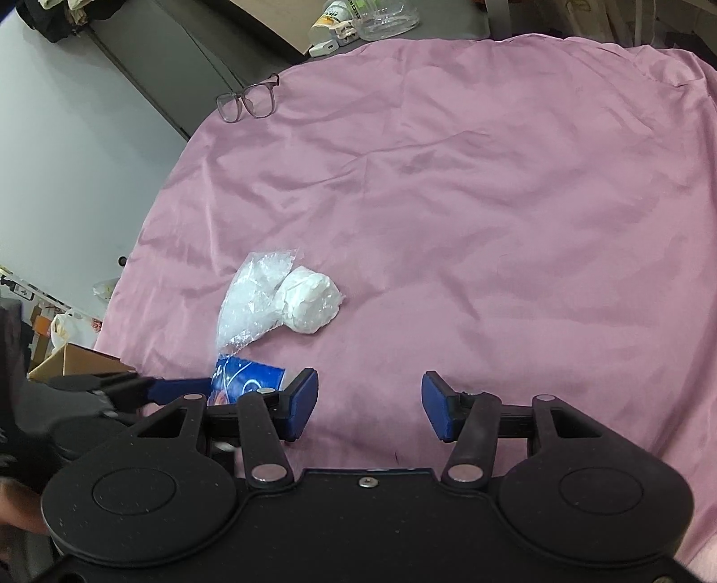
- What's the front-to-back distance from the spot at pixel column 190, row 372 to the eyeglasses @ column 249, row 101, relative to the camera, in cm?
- ~13.7 centimetres.
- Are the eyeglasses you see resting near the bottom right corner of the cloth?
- No, the eyeglasses are near the upper left edge of the cloth.
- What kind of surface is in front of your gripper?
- It is a surface covered with a wrinkled pink cloth.
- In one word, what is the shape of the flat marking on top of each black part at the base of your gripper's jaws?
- Round
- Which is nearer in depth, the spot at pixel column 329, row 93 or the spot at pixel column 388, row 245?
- The spot at pixel column 388, row 245.
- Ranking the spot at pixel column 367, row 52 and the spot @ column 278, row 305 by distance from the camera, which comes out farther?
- The spot at pixel column 367, row 52.
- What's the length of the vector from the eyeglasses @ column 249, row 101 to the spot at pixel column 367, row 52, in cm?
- ~18.0 centimetres.
